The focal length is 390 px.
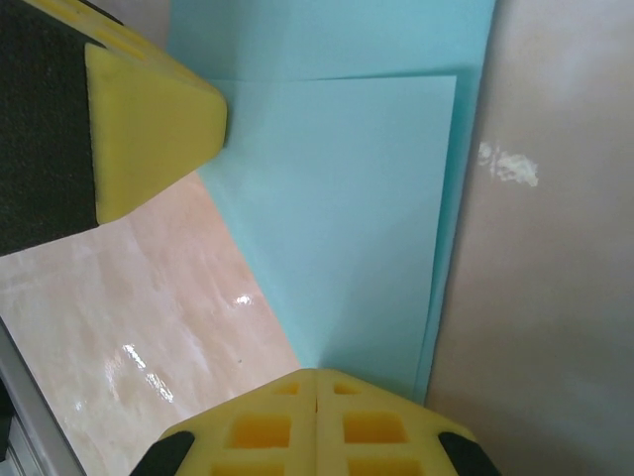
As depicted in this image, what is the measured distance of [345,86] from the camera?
79 mm

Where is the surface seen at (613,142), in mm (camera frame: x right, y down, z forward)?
(45, -15, 58)

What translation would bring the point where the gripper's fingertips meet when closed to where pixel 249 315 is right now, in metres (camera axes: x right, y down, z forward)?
(-0.019, -0.015, 0.014)

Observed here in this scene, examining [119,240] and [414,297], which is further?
[119,240]

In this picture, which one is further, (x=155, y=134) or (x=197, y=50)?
(x=197, y=50)

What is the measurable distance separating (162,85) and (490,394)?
0.083 meters

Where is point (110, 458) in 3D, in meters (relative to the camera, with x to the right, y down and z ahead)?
(-0.088, 0.092, 0.164)

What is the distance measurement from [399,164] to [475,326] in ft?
0.111

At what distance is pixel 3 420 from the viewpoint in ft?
0.771

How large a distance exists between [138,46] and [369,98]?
1.97 inches

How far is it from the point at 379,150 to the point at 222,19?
5.6 centimetres

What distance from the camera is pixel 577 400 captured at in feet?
0.208

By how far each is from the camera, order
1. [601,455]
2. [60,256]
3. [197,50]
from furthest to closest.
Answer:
1. [60,256]
2. [197,50]
3. [601,455]

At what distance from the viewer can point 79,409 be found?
17.7 centimetres

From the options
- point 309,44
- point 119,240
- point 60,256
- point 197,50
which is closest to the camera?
point 309,44

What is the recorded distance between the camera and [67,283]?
0.172 meters

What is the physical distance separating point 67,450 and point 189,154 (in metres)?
0.203

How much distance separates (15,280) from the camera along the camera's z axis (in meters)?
0.211

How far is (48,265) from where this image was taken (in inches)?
7.23

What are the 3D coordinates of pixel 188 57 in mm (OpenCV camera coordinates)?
(-36, -52, 108)

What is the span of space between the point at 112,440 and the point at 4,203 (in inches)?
5.46

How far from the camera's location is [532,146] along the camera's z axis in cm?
6.4

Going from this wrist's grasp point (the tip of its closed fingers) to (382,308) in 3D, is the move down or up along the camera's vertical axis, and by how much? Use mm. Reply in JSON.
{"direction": "up", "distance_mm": 21}

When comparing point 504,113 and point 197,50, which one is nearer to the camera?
point 504,113

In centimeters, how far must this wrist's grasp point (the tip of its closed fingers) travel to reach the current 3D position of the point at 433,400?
2.8

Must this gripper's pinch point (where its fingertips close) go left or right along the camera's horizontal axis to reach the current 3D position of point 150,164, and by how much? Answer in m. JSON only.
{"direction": "left", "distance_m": 0.033}

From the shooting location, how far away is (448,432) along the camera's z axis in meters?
0.063
